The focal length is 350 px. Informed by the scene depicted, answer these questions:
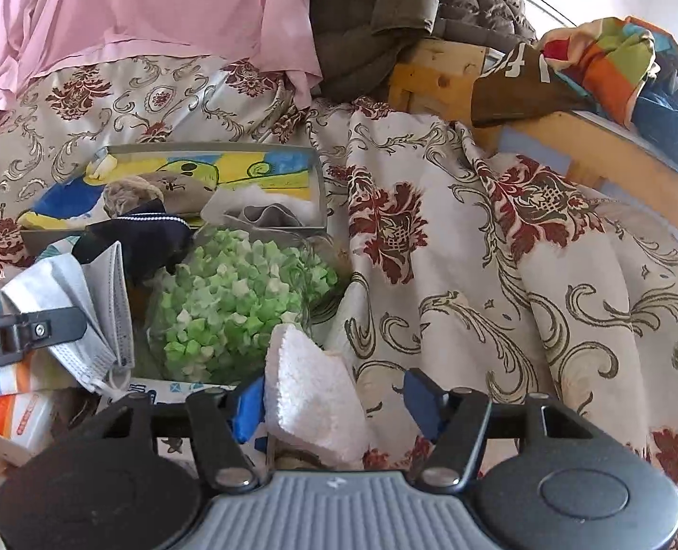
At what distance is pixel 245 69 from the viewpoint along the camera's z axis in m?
0.633

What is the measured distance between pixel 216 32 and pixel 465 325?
3.339ft

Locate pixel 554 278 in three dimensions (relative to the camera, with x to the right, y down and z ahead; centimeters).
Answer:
(16.3, 0.1, 23.2)

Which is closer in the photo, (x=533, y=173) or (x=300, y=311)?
(x=300, y=311)

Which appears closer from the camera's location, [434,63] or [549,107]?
[549,107]

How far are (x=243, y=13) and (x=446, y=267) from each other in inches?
38.23

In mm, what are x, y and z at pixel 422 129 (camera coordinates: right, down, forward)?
(125, -221, 491)

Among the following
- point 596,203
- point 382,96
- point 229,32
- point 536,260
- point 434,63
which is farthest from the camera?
point 229,32

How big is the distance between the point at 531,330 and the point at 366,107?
1.544ft

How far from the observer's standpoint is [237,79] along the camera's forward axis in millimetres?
601

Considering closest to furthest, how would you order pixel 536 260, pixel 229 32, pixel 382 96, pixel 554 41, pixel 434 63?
pixel 536 260 → pixel 554 41 → pixel 434 63 → pixel 382 96 → pixel 229 32

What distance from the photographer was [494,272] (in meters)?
0.291

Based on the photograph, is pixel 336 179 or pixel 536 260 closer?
pixel 536 260

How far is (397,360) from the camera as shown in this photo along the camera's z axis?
0.256 metres

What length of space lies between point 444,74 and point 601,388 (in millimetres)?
588

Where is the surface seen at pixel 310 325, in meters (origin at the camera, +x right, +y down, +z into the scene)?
(-0.020, 0.035, 0.244)

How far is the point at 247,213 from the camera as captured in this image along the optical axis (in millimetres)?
294

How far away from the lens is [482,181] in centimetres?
35.3

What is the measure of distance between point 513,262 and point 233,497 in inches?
11.55

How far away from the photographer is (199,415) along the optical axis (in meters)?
0.074

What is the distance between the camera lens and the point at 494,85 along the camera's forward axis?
430mm

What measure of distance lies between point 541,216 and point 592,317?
0.369ft

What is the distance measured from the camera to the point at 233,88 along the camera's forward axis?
0.589 metres
